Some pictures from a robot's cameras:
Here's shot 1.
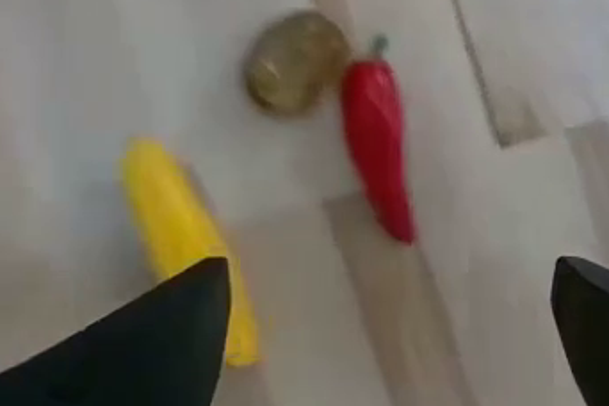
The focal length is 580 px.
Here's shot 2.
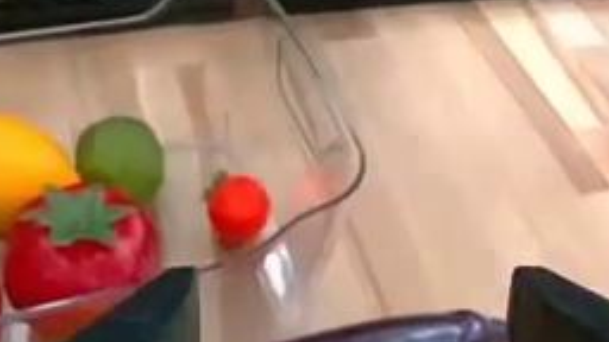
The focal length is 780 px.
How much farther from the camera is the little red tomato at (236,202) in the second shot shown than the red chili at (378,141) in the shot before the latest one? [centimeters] 22.8
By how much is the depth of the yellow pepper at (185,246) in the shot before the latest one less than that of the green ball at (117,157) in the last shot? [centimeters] 23.9
